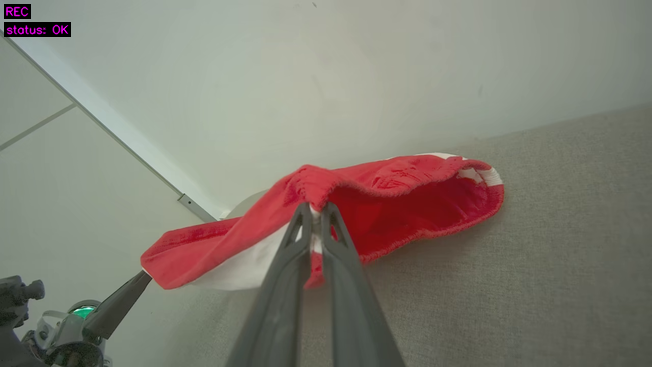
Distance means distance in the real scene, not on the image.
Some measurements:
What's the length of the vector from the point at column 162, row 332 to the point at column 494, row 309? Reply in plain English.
The distance separating the point at column 162, row 332 and the point at column 494, row 309 is roughly 14.2 in.
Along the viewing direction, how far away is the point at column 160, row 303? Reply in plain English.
The camera is separated from the point at column 160, row 303 by 14.0 in.
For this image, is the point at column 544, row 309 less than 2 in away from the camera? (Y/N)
N
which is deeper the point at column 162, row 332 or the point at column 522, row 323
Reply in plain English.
Of the point at column 162, row 332 and the point at column 522, row 323, the camera is farther from the point at column 162, row 332.
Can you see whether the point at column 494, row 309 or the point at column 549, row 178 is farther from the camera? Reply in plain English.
Of the two, the point at column 494, row 309 and the point at column 549, row 178, the farther is the point at column 549, row 178.
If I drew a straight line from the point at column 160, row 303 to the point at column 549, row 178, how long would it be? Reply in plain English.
The point at column 549, row 178 lies at a distance from the point at column 160, row 303 of about 18.5 in.
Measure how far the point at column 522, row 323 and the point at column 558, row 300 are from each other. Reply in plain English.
A straight line from the point at column 522, row 323 to the point at column 558, row 300 would be 0.8 in long.
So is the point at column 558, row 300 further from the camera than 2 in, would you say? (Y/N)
Y
